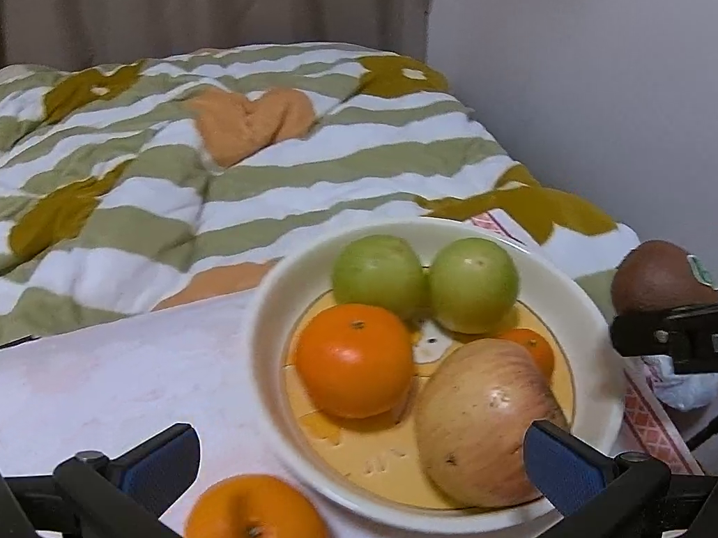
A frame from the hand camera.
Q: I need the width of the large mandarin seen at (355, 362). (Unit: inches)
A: Roughly 2.2 inches.
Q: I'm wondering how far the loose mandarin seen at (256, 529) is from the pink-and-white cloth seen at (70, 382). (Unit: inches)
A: Roughly 6.3 inches.
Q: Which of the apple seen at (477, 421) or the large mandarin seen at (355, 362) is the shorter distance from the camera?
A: The apple.
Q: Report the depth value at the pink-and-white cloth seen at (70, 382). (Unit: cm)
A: Roughly 26.5 centimeters.
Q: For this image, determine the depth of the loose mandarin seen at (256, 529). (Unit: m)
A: Roughly 0.178 meters.
